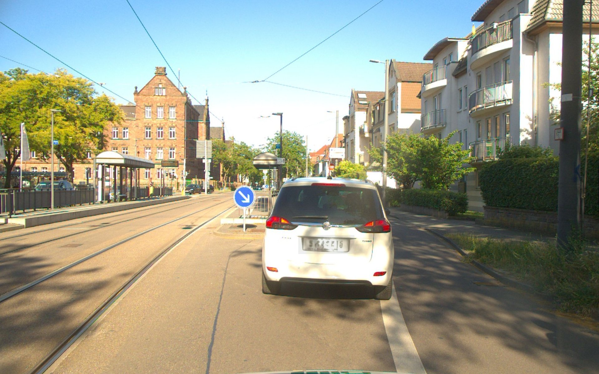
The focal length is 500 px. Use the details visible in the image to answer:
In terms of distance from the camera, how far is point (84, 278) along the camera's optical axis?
8.27m

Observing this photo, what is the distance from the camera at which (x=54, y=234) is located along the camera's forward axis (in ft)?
50.4

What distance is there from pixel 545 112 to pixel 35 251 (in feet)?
72.4

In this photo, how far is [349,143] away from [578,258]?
212 ft

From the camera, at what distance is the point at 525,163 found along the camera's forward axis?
53.4 feet

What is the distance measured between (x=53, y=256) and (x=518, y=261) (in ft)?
31.0

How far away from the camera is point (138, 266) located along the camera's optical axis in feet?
31.2

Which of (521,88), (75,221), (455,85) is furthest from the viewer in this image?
(455,85)

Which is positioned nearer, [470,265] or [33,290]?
[33,290]

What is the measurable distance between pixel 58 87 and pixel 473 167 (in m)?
42.4

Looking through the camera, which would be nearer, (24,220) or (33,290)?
(33,290)

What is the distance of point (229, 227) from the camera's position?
1609 centimetres

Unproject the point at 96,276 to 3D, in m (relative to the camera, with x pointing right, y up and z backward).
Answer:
(-3.49, -1.48, -8.47)

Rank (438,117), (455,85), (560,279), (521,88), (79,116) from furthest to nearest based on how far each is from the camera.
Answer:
1. (79,116)
2. (438,117)
3. (455,85)
4. (521,88)
5. (560,279)

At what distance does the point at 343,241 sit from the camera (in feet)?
21.3

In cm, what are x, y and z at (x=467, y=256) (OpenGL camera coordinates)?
(376, -159, -1160)

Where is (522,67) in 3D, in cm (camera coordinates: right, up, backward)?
(1078, 550, -2497)

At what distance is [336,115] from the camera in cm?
5954

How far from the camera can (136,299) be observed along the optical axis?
22.4 ft

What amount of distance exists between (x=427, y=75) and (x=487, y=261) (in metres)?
29.3

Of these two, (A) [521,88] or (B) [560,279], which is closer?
(B) [560,279]

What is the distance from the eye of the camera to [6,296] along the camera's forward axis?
6981 millimetres

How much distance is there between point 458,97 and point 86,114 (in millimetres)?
41260
